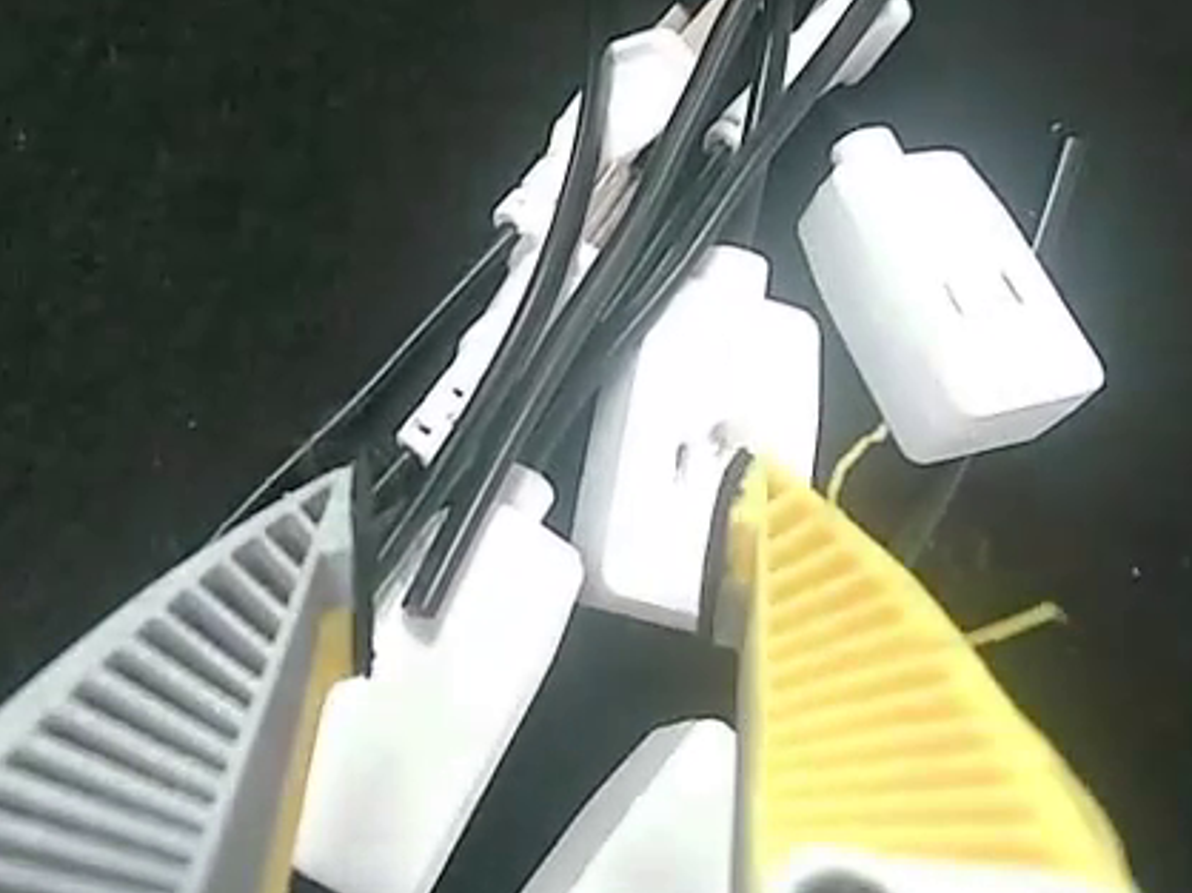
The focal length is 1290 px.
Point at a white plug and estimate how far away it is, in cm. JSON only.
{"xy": [973, 355], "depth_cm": 19.5}
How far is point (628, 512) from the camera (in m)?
0.178
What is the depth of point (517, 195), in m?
0.200
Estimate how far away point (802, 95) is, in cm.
20.4
